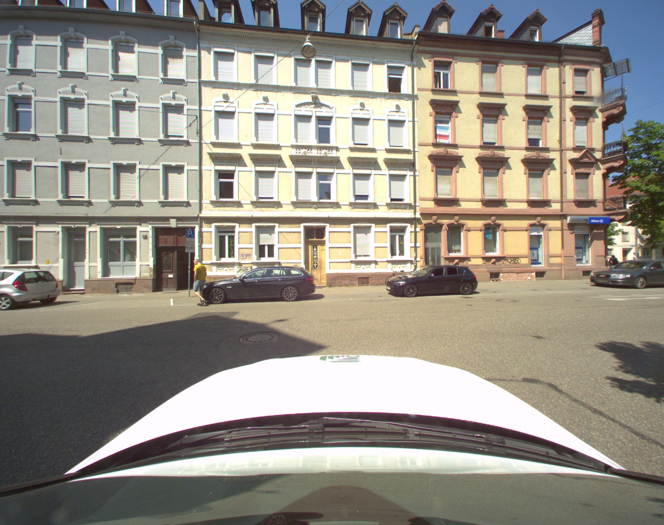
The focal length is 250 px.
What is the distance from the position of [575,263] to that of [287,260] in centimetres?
1956

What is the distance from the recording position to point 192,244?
12426 mm

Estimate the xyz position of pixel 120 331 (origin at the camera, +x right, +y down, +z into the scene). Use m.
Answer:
(-5.12, 1.65, 5.89)

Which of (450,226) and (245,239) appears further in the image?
(450,226)

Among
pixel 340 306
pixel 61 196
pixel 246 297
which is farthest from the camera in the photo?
pixel 61 196

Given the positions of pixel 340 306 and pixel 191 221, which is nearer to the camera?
pixel 340 306

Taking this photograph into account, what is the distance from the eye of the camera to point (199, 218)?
14654 millimetres

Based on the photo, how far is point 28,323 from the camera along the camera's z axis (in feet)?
23.2

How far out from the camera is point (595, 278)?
44.1 ft

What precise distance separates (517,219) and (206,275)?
1916 centimetres

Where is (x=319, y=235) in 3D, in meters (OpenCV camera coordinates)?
(-1.46, -2.11, 20.84)

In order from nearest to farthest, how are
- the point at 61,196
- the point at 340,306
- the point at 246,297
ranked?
the point at 340,306
the point at 246,297
the point at 61,196

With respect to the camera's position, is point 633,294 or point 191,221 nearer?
point 633,294

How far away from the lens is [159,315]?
784 centimetres

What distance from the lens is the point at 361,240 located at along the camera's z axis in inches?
629

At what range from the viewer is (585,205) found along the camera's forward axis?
1734 cm

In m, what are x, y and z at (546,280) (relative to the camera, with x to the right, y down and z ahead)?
(13.97, 1.29, 16.58)

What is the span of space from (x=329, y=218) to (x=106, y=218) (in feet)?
41.6

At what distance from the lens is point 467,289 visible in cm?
1152

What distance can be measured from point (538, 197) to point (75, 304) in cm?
2692

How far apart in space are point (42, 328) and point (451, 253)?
728 inches

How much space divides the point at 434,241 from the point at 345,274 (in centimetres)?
637

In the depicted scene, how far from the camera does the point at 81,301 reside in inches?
466
